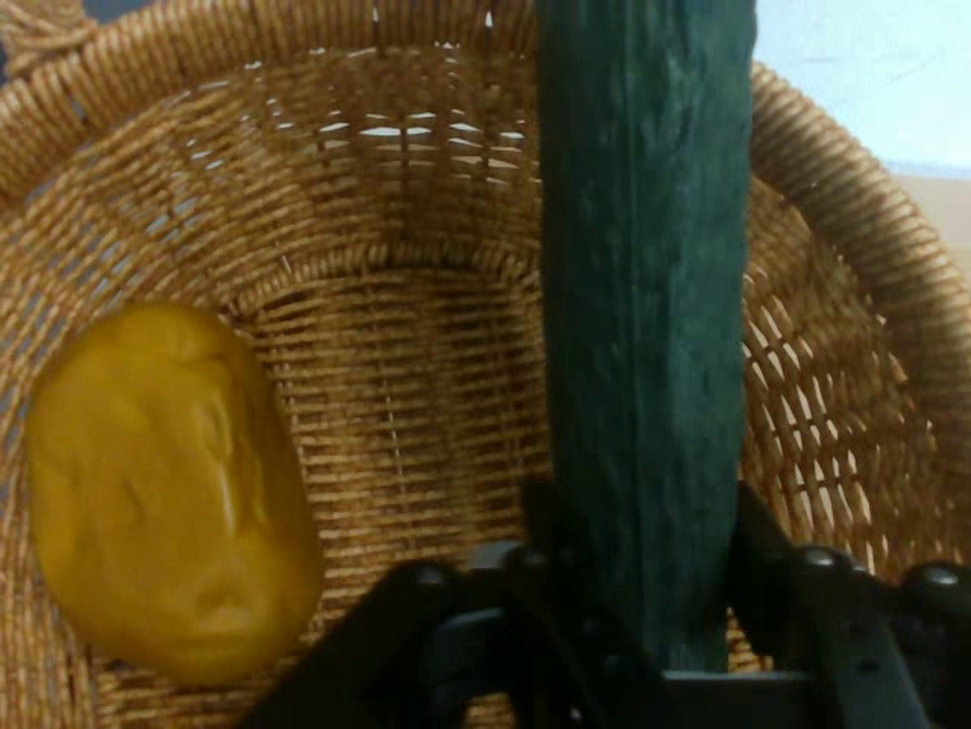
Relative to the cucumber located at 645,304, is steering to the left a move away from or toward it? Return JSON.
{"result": "away from"}

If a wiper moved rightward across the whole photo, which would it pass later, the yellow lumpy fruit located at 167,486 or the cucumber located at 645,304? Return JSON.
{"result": "the cucumber"}

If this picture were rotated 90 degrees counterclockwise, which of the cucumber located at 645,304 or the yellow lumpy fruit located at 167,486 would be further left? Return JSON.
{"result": "the cucumber"}

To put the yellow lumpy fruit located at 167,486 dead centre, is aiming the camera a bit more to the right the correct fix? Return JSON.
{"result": "no"}

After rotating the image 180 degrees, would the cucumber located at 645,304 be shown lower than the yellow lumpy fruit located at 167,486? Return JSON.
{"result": "yes"}

